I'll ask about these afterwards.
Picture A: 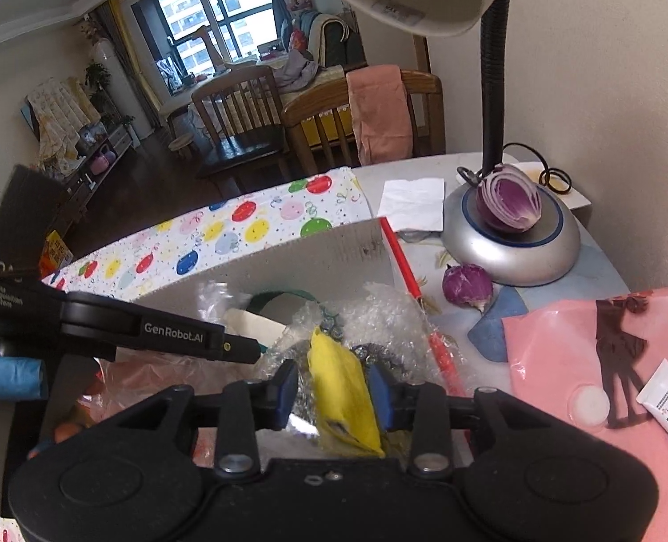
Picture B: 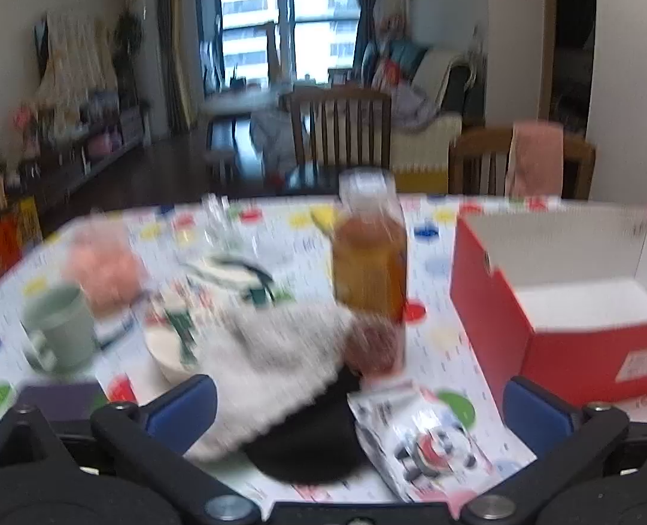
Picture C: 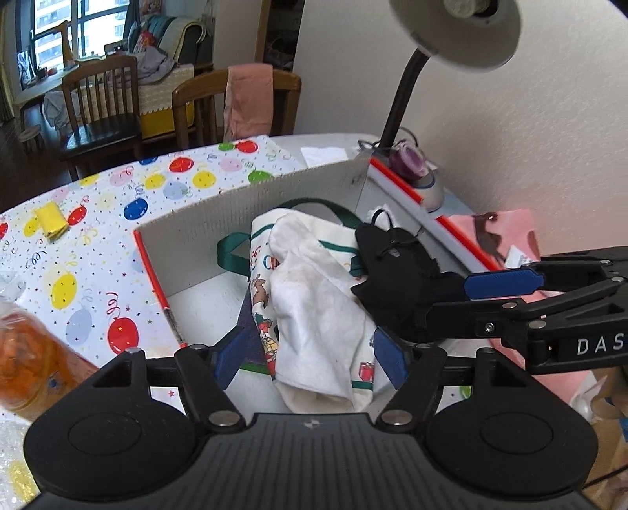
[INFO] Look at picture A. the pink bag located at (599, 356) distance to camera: 22 centimeters
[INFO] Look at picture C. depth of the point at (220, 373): 10 centimeters
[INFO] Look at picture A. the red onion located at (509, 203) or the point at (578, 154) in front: the red onion located at (509, 203)
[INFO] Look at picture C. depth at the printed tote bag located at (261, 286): 21 centimeters
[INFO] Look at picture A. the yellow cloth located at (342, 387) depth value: 14 centimeters
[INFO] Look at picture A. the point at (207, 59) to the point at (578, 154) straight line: 468 centimeters
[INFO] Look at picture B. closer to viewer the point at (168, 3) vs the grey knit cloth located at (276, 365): the grey knit cloth located at (276, 365)
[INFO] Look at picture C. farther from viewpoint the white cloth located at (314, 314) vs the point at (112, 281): the point at (112, 281)
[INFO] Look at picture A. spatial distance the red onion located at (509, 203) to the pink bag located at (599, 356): 17 centimeters
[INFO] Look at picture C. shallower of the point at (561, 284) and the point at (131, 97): the point at (561, 284)
